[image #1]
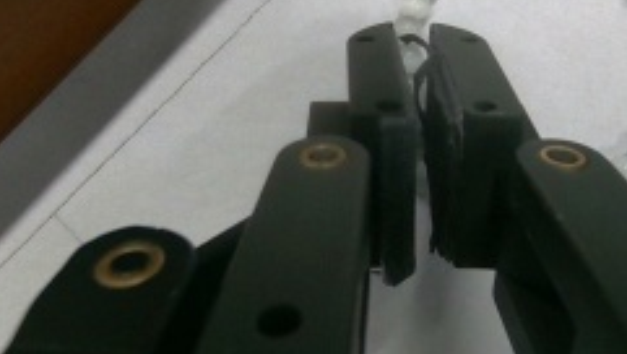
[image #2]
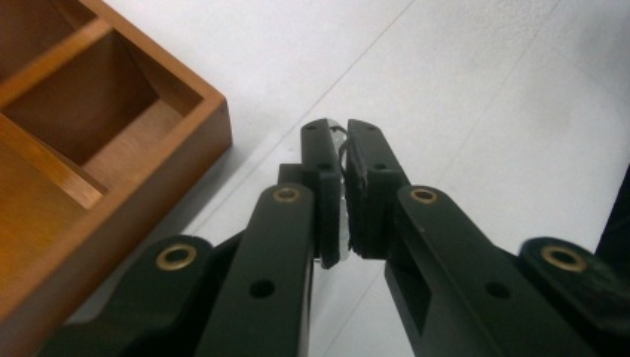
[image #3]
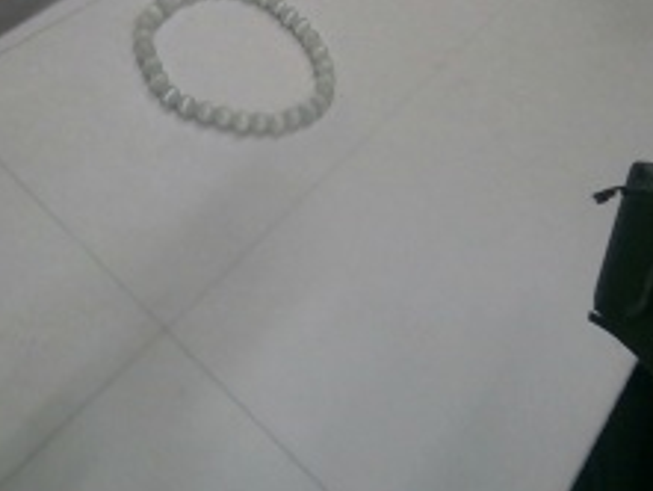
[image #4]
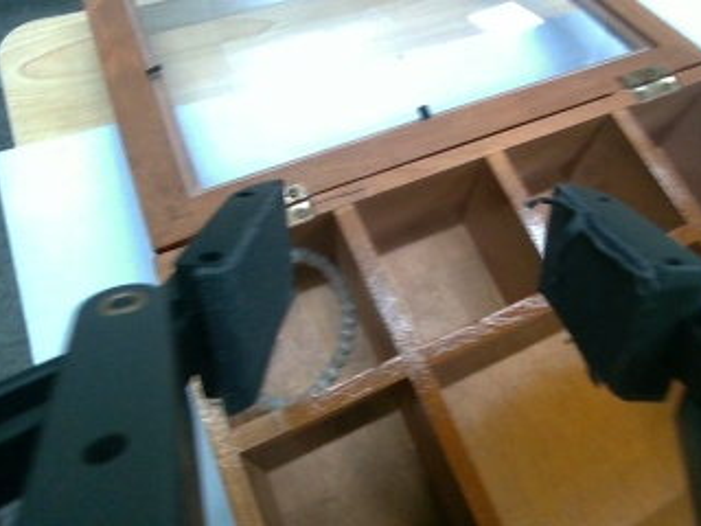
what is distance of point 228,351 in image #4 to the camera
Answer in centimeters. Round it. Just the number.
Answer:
8
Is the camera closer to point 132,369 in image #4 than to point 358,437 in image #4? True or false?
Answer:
true
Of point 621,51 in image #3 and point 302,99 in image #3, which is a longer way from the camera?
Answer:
point 621,51 in image #3
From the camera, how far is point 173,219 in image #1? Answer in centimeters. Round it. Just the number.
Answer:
11
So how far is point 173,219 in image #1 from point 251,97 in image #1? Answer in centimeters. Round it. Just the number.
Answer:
3
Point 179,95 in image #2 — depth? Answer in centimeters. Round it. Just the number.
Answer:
16
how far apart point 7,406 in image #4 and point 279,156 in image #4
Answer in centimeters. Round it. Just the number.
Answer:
18
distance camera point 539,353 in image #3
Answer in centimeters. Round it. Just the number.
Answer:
20
